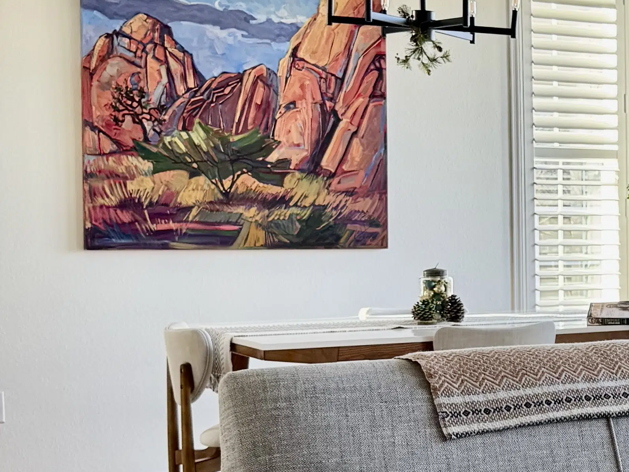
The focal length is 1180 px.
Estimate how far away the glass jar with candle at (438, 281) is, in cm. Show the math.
Endpoints: (420, 282), (453, 282)
Physical size ≈ 12.0 cm
Size in the image = 453 - 420 = 33 px
Depth = focal length × physical size / size in the image = 1180 × 12.0 / 33 = 429.1 cm
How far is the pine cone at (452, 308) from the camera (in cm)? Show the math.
Endpoints: (454, 294), (454, 323)
Physical size ≈ 10.8 cm
Size in the image = 323 - 294 = 29 px
Depth = focal length × physical size / size in the image = 1180 × 10.8 / 29 = 439.4 cm
